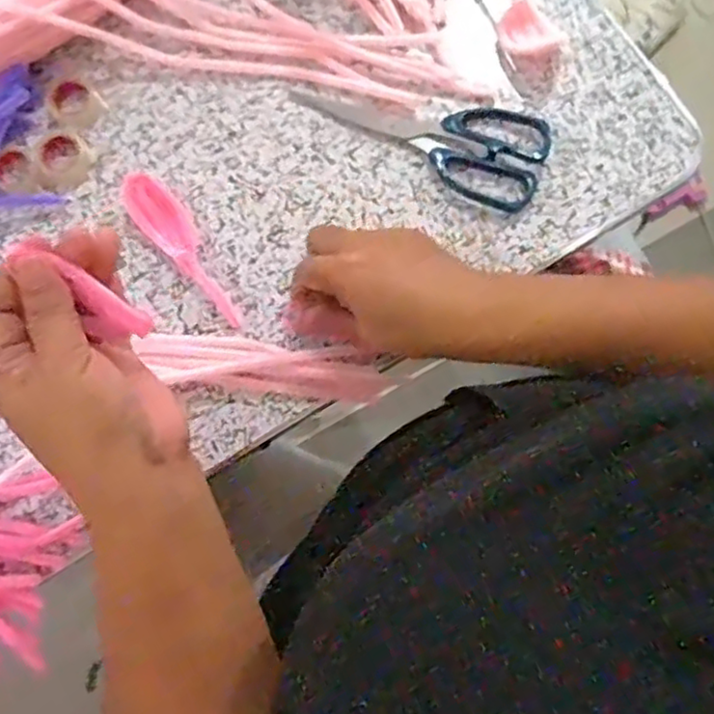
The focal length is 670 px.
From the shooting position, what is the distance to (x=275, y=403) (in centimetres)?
44.8

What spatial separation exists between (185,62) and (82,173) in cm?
11.0

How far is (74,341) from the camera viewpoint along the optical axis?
1.018ft

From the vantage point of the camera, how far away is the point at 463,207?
1.527 ft

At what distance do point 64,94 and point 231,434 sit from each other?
27.9cm

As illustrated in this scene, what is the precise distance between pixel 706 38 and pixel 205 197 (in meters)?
1.160

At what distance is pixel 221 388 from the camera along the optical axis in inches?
17.71

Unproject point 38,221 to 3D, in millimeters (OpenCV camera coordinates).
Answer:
(-227, -96, 477)

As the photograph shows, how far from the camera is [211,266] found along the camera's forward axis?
1.526ft

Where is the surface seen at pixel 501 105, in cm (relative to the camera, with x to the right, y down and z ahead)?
(10.2, -17.8, 47.5)

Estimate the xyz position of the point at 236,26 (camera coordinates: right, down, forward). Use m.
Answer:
(-0.088, -0.241, 0.489)

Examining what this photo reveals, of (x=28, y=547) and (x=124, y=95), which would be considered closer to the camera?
(x=28, y=547)

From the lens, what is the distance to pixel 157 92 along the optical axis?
1.607ft

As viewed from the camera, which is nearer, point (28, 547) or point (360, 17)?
point (28, 547)

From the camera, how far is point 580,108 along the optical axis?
47.7 centimetres

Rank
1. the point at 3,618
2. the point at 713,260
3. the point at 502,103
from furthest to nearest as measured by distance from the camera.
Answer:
the point at 713,260
the point at 502,103
the point at 3,618

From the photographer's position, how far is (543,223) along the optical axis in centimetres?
46.3

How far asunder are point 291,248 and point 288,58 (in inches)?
5.58

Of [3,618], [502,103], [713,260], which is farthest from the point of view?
[713,260]

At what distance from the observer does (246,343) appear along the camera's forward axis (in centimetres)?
45.3

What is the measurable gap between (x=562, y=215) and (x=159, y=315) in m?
0.288

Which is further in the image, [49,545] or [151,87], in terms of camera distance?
[151,87]

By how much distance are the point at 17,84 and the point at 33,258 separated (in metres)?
0.252
